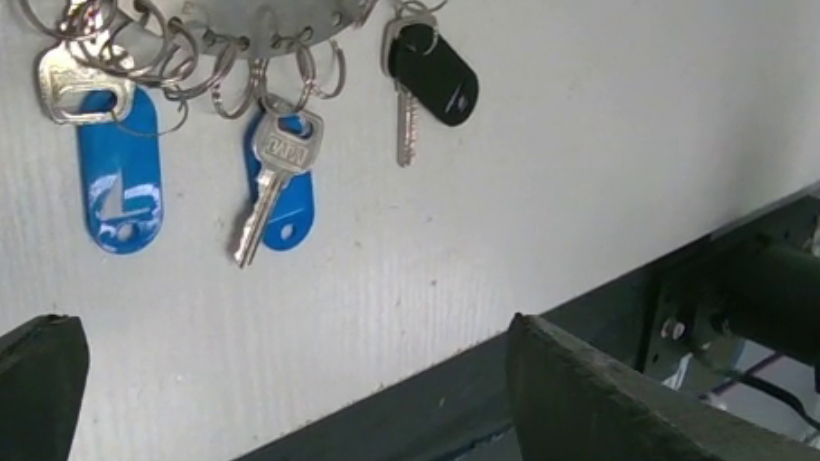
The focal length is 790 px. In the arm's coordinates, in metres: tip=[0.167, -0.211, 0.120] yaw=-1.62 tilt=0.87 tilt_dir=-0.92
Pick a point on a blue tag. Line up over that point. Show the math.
Blue tag: at (121, 154)
Where the gripper would land: (70, 213)
Error right in the image: about 0.014 m
Error up in the image: about 0.015 m
Image right, in the arm's axes = (cos(yaw), sin(yaw)) = (cos(-1.62), sin(-1.62)) = (-0.049, -0.999)
Image up, in the arm's axes = (-sin(yaw), cos(yaw)) = (0.999, -0.049)
Move = error right * image right + error up * image up = 0.014 * (-0.049, -0.999) + 0.015 * (0.999, -0.049) = (0.014, -0.015) m
Goal = tip + move = (0.167, -0.211) + (0.014, -0.015) = (0.181, -0.226) m
Length of the move = sqrt(0.014^2 + (-0.015)^2) = 0.021 m
Lined up to begin with (within 0.02 m)? 0.021 >= 0.02, so no
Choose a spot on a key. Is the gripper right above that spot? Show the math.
Key: at (286, 149)
Where the gripper would land: (70, 213)
Error right in the image: about 0.068 m
Error up in the image: about 0.008 m
Image right, in the arm's axes = (cos(yaw), sin(yaw)) = (cos(-1.62), sin(-1.62)) = (-0.049, -0.999)
Image up, in the arm's axes = (-sin(yaw), cos(yaw)) = (0.999, -0.049)
Move = error right * image right + error up * image up = 0.068 * (-0.049, -0.999) + 0.008 * (0.999, -0.049) = (0.005, -0.068) m
Goal = tip + move = (0.167, -0.211) + (0.005, -0.068) = (0.172, -0.279) m
Length of the move = sqrt(0.005^2 + (-0.068)^2) = 0.068 m
Lined up (within 0.02 m)? 0.068 >= 0.02, so no
